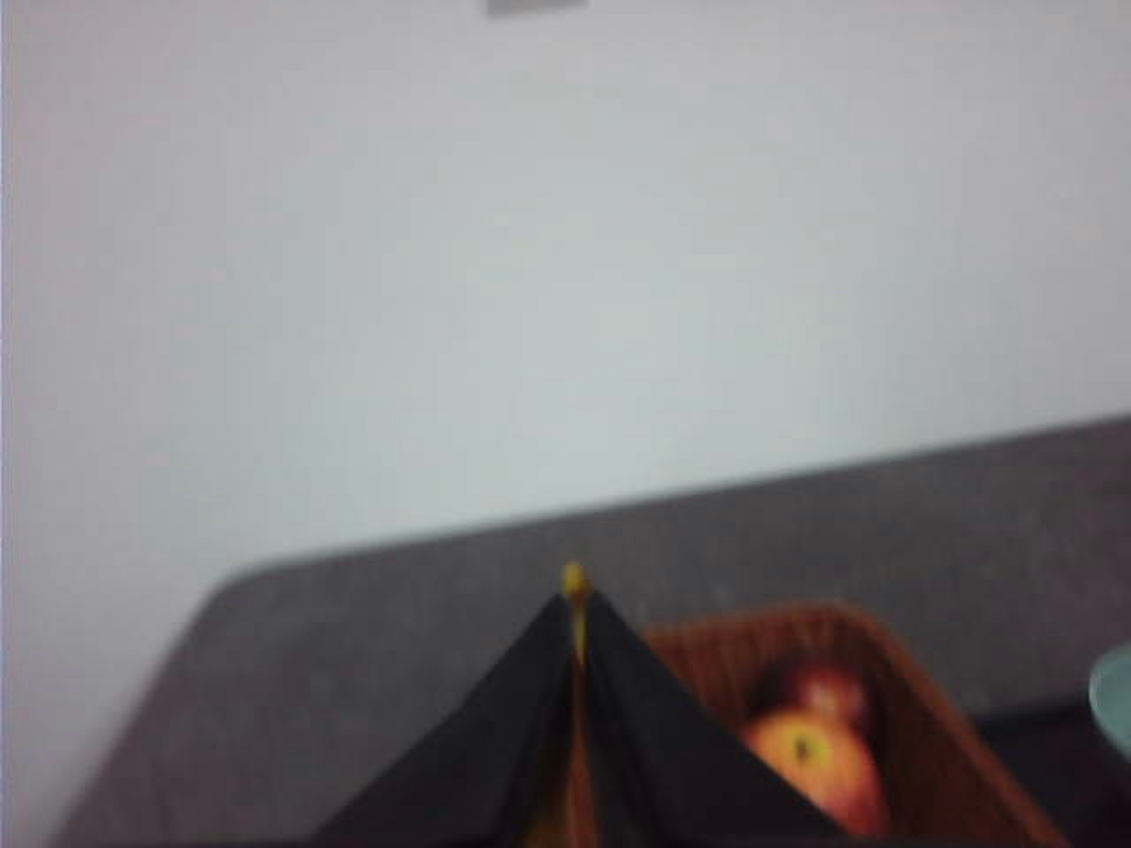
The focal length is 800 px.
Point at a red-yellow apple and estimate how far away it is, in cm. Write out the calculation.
Position in the image: (815, 751)
Endpoints: (770, 714), (888, 812)
Size in the image = √((888 - 770)² + (812 - 714)²) = 153 px
Actual size ≈ 6.8 cm
Distance = focal length × actual size / size in the image = 800 × 6.8 / 153 = 35.6 cm
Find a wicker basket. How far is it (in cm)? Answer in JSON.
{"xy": [948, 787], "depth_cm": 36.6}
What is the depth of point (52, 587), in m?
0.79
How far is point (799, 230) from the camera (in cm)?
77.4
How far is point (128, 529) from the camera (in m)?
0.78
